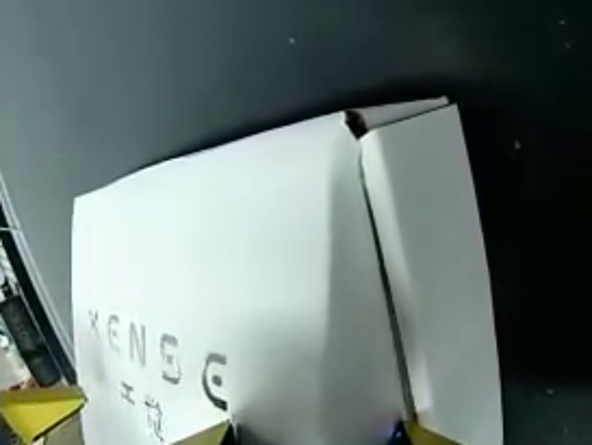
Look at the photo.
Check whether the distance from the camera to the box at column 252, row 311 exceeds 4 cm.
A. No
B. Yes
B.
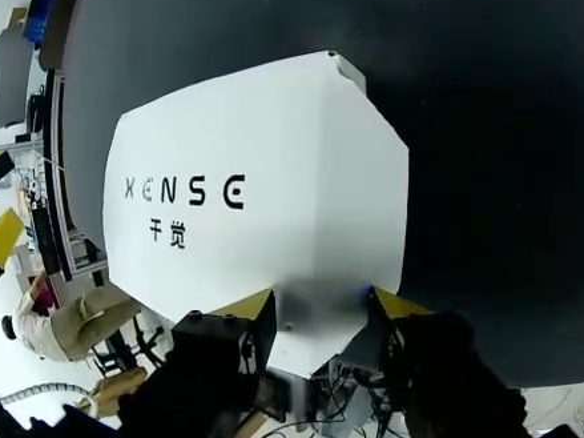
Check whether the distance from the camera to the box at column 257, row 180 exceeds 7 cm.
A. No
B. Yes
B.
